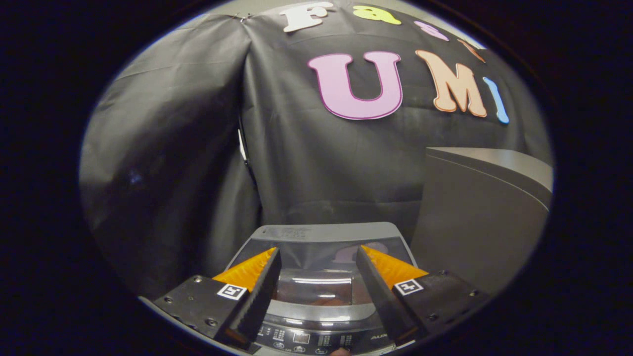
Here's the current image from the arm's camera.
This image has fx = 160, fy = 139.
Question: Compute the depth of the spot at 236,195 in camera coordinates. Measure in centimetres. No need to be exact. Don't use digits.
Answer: Thirty-six centimetres

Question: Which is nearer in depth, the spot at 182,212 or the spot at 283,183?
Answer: The spot at 182,212

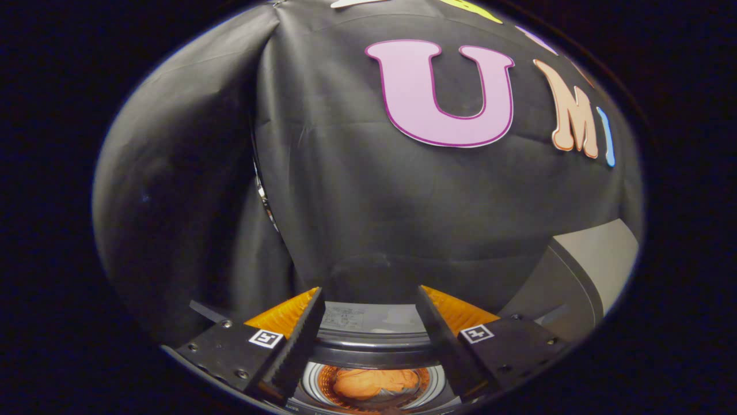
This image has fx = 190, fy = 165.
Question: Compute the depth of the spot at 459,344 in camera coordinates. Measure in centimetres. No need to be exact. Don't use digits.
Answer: Six centimetres

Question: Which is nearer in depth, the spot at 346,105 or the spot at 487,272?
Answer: The spot at 346,105

